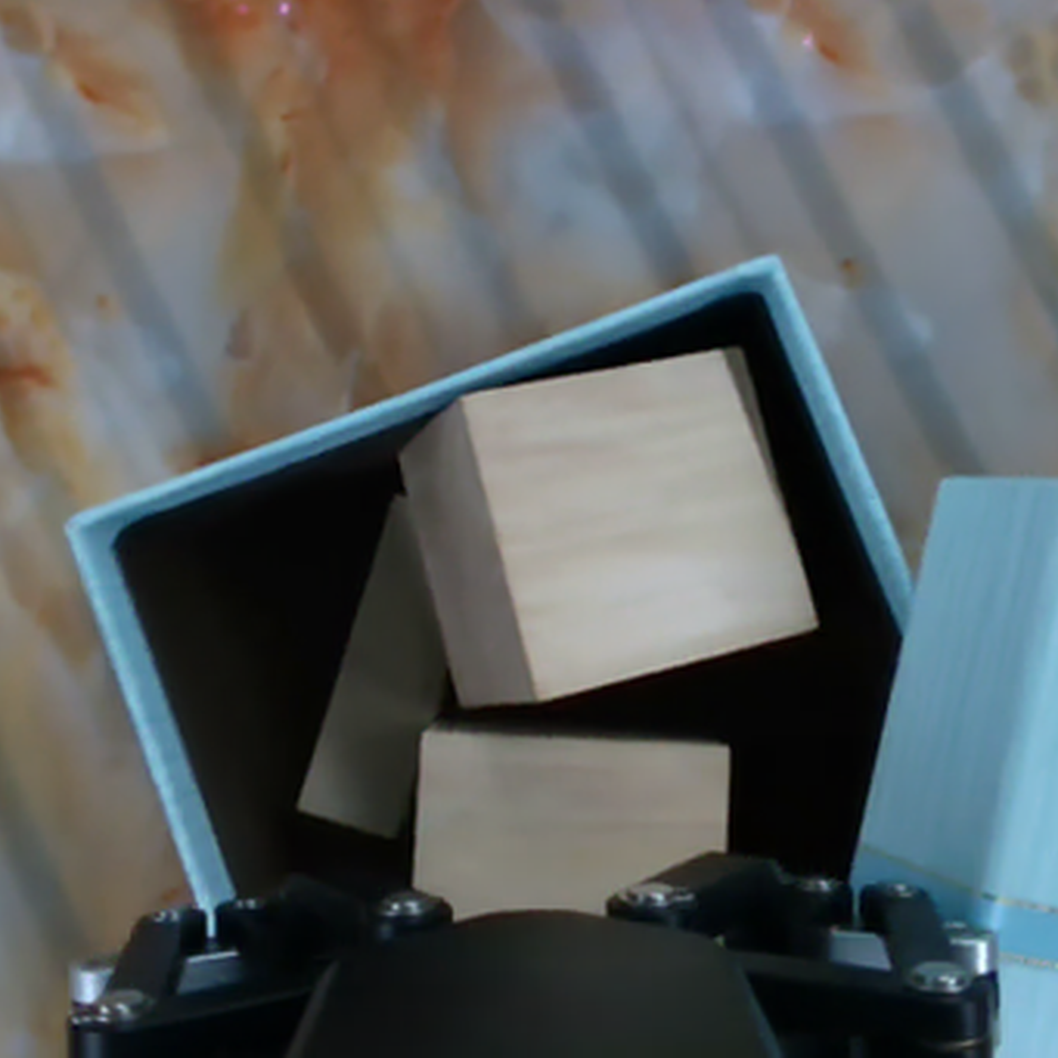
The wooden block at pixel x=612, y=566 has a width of 78 mm.
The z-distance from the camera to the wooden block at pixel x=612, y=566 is 266 mm.
